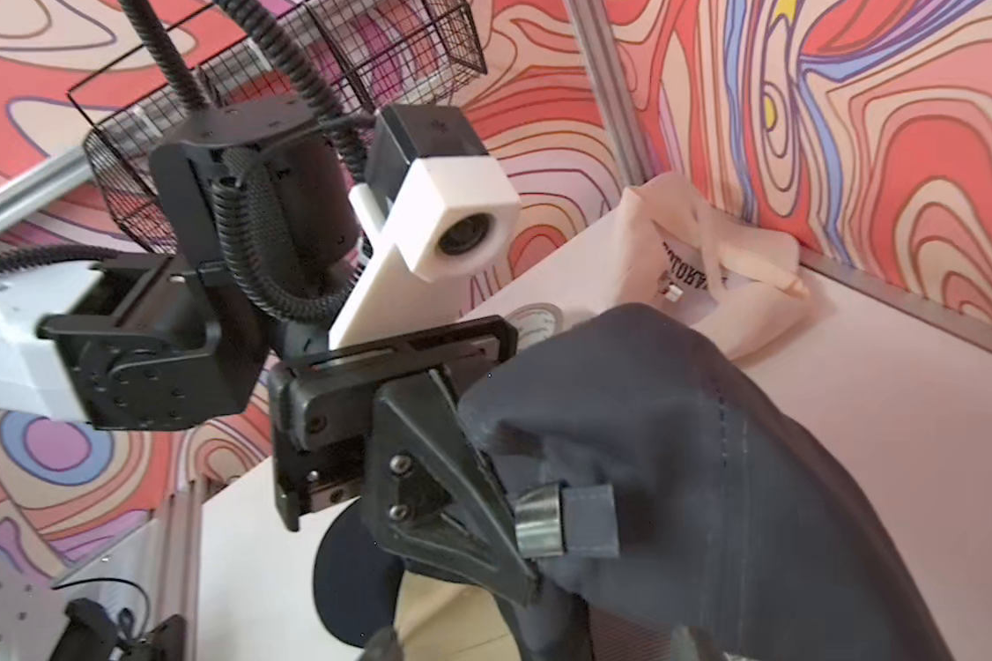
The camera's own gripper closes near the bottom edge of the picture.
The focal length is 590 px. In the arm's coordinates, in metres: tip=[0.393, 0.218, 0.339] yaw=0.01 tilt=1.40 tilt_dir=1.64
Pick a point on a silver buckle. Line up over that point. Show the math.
Silver buckle: pixel (534, 521)
Where the gripper would land: below the image
Gap right in the image ≈ -0.015 m
Gap up in the image ≈ 0.049 m
Image right, in the arm's axes = (cos(yaw), sin(yaw)) = (cos(0.01), sin(0.01)) = (1.000, 0.010)
Image up, in the arm's axes = (-sin(yaw), cos(yaw)) = (-0.010, 1.000)
Move = gap right * image right + gap up * image up = -0.015 * (1.000, 0.010) + 0.049 * (-0.010, 1.000) = (-0.015, 0.049) m
Target = tip + move = (0.393, 0.218) + (-0.015, 0.049) = (0.378, 0.267) m
Distance to move = sqrt((-0.015)^2 + 0.049^2) = 0.051 m
Lined up before the move (within 0.02 m)? 0.051 >= 0.02, so no
